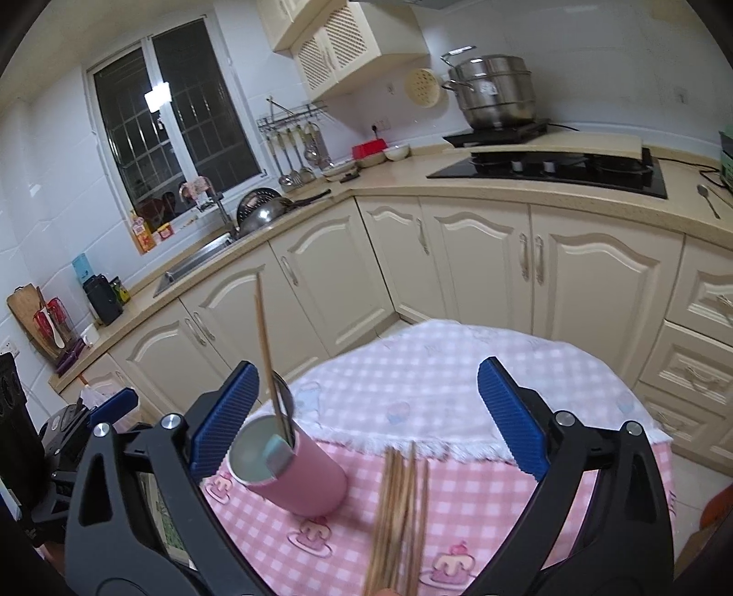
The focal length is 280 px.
When the cup at pixel (298, 477) and the small round table at pixel (435, 358) are compared by distance to the camera, the closer is the cup.
When point (437, 51) and point (245, 385) are compared by distance to the camera, the closer is point (245, 385).
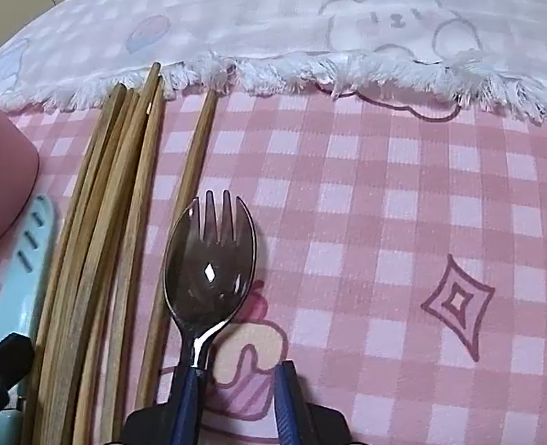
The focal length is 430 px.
When point (92, 166) and the checked tablecloth at pixel (475, 270) are compared by distance to the camera, the closer is the checked tablecloth at pixel (475, 270).
When point (339, 398) and the spork at pixel (209, 270) are compared by distance to the camera, the closer is point (339, 398).
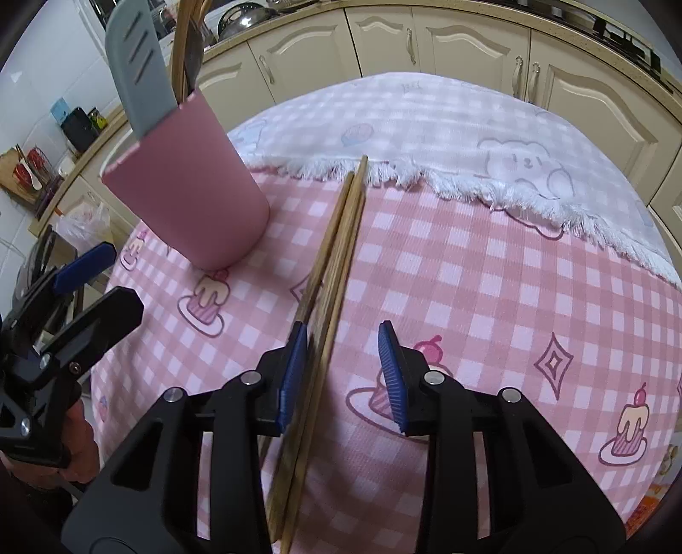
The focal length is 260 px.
When the pink checked tablecloth at pixel (489, 277) and point (425, 101) are compared by distance to the camera, the closer is the pink checked tablecloth at pixel (489, 277).
When point (426, 424) and point (522, 229) are compared by distance to the camera, the closer is point (426, 424).
